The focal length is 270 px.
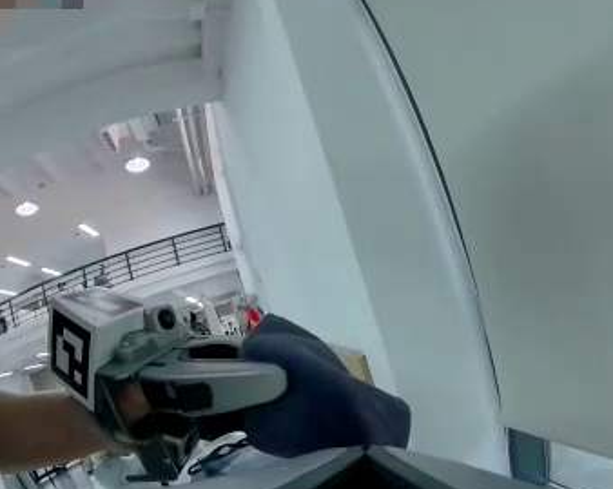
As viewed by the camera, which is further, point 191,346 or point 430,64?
point 430,64

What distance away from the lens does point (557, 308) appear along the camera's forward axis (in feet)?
1.003

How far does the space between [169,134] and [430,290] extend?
6.801 m

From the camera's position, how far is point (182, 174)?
23.285 ft

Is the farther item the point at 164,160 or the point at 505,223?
the point at 164,160

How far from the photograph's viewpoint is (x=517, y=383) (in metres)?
0.375

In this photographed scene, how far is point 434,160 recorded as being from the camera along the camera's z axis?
55.0 cm

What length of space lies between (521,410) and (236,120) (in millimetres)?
1860

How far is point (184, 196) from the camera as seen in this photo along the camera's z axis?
23.328 feet

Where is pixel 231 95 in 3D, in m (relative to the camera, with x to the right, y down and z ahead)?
(-0.471, -0.907, 1.674)

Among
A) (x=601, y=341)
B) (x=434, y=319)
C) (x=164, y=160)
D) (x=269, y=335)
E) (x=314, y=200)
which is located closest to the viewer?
(x=269, y=335)

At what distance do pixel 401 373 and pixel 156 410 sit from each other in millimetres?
393

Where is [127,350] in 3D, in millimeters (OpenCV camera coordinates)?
(-136, 70, 184)

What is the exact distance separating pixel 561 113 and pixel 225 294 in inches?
275.92

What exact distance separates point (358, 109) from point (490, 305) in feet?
1.572

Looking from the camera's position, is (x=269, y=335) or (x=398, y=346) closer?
(x=269, y=335)

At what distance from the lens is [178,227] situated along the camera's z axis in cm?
697.1

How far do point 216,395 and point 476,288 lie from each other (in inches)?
20.10

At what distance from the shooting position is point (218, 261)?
6.984 meters

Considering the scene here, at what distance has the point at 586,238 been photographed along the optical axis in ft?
0.860

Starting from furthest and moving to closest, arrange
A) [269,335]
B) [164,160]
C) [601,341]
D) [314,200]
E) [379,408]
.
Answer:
[164,160]
[314,200]
[601,341]
[269,335]
[379,408]

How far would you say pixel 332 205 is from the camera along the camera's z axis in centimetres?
52.3

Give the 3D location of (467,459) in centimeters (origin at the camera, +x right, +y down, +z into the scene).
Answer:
(32.8, 44.9, 39.5)
